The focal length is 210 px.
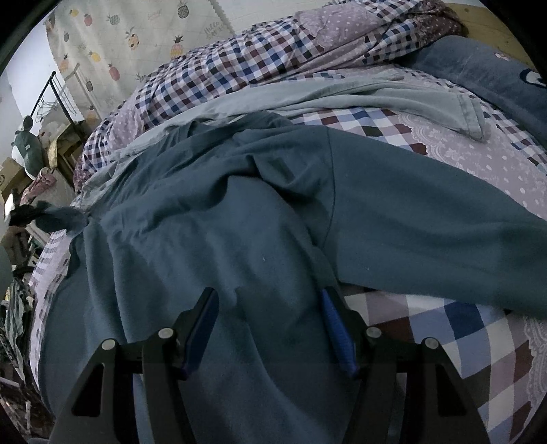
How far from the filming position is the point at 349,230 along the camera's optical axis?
134 millimetres

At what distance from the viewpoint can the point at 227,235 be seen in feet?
0.53

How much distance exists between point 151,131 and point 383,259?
615 millimetres

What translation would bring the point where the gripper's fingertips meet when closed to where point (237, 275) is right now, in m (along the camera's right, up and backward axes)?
(-0.023, 0.011, -0.006)

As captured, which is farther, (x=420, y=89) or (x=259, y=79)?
(x=259, y=79)

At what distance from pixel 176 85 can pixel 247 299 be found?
2.394 feet

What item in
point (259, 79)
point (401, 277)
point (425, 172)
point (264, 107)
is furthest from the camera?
point (259, 79)

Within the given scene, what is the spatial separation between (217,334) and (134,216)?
197mm

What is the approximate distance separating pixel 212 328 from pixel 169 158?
0.969 feet

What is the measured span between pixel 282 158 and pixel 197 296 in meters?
0.14

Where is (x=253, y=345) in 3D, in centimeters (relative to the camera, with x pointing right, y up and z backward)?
(-0.9, -6.0, -10.4)

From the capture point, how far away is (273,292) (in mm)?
118

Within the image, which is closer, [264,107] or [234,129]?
[234,129]

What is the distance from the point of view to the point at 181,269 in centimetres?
15.6

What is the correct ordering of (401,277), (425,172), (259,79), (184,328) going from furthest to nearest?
(259,79), (425,172), (401,277), (184,328)

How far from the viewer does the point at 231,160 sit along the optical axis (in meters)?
0.19

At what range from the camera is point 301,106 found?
0.30 metres

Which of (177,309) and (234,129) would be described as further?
(234,129)

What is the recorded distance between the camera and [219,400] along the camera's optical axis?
3.44 inches

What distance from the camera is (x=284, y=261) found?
0.13 metres

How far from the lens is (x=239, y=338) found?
0.356 feet

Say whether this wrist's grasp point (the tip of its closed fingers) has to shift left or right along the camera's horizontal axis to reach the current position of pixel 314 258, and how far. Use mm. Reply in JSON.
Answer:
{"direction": "right", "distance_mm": 27}

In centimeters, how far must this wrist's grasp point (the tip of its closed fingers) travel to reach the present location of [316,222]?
5.9

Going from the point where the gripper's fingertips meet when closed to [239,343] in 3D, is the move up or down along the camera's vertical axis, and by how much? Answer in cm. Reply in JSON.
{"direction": "down", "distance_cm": 2.4}

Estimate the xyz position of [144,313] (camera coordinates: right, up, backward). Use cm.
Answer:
(-9.6, -6.0, -13.3)

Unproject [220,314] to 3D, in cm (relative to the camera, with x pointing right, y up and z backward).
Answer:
(-3.0, -4.8, -12.0)

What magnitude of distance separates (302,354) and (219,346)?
0.05m
